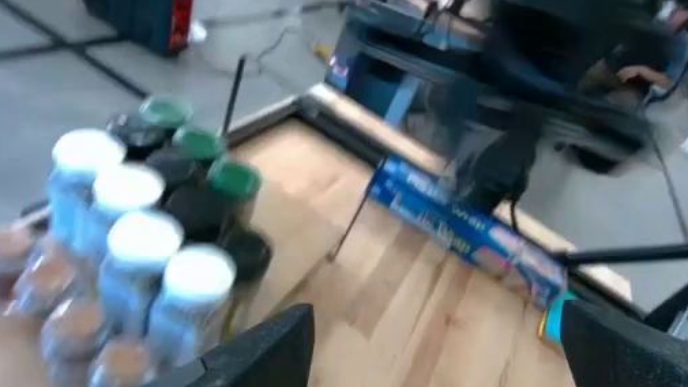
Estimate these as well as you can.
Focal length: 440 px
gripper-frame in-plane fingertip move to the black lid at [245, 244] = left: 12.7 centimeters, then down: 6.4 centimeters
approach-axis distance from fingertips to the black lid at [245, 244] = 23.0 centimeters
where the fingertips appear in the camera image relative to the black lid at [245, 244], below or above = below
